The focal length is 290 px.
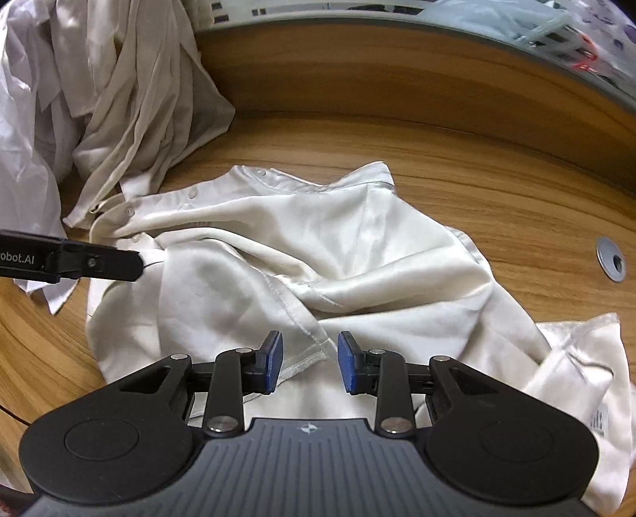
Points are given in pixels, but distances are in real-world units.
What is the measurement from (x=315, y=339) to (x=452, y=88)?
0.337 m

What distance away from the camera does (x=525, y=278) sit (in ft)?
0.787

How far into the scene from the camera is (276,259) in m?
0.219

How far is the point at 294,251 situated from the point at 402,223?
103mm

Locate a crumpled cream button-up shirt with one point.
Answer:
(357,246)

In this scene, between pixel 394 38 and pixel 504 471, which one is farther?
pixel 394 38

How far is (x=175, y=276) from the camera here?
0.646 feet

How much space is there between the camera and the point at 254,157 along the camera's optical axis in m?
0.355

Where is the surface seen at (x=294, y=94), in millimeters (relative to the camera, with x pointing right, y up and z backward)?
(-14, 225, -352)

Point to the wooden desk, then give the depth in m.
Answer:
(477, 166), 0.310 m

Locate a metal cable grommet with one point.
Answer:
(612, 259)

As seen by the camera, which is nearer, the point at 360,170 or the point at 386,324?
the point at 386,324

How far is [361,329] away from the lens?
0.590 ft

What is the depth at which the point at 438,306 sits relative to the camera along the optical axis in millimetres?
183

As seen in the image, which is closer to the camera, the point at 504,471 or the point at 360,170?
the point at 504,471

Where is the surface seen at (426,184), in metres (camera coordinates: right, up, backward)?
(0.138, 0.087, -0.305)

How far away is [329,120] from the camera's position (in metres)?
0.373

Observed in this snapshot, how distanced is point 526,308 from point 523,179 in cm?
18.0

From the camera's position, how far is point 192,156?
1.231 ft

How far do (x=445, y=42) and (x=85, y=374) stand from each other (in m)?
0.552
